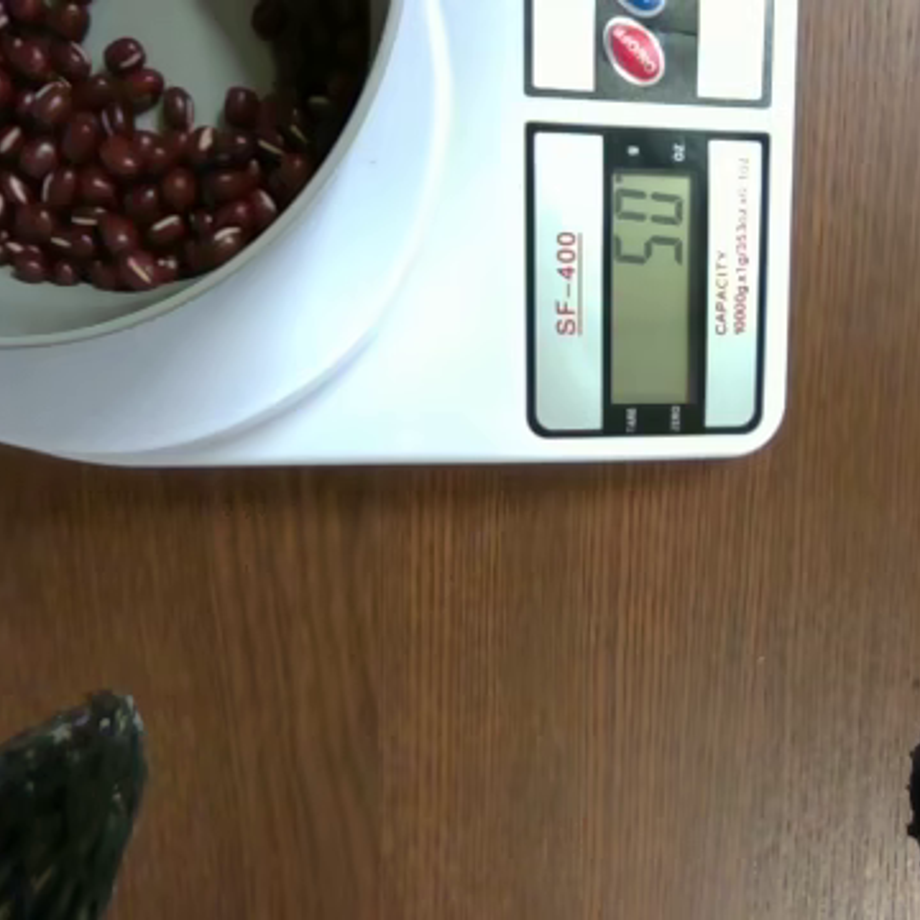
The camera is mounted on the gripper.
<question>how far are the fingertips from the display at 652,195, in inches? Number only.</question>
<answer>5.2</answer>
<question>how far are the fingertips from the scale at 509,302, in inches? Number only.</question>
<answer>4.4</answer>
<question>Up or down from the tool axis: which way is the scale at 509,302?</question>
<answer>up</answer>
